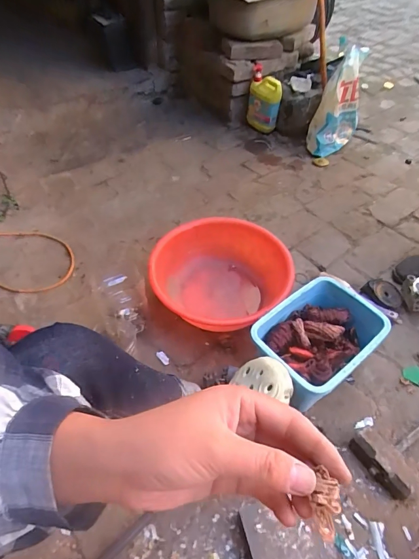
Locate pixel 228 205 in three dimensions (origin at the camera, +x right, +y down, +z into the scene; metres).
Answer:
(0.064, -0.252, 1.286)

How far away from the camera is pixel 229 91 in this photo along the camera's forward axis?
59.08 inches

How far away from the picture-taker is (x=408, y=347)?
91.0 centimetres

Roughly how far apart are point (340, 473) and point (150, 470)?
0.353 feet

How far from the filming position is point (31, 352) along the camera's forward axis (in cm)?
35.0

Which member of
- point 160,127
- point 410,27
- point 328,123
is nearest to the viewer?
point 328,123

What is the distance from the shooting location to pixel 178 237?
1.059 m

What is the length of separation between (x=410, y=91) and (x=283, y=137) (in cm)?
77.2

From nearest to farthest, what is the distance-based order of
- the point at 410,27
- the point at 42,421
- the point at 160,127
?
1. the point at 42,421
2. the point at 160,127
3. the point at 410,27

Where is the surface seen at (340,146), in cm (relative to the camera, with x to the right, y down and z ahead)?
(50.3, -51.0, 143.9)

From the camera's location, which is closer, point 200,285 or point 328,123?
point 200,285

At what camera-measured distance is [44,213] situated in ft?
4.485

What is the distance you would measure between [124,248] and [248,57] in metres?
0.918

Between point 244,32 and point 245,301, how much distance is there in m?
1.019

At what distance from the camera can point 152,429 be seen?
0.226m

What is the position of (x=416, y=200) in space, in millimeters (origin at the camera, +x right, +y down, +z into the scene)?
(673, -256, 1221)

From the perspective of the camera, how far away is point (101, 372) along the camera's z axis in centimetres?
36.9

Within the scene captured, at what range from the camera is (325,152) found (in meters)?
1.420

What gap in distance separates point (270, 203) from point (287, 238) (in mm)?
169

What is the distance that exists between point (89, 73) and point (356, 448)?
2089 millimetres

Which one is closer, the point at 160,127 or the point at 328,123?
the point at 328,123

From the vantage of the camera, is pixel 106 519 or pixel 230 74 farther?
pixel 230 74

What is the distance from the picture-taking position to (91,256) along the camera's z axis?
1.138 metres
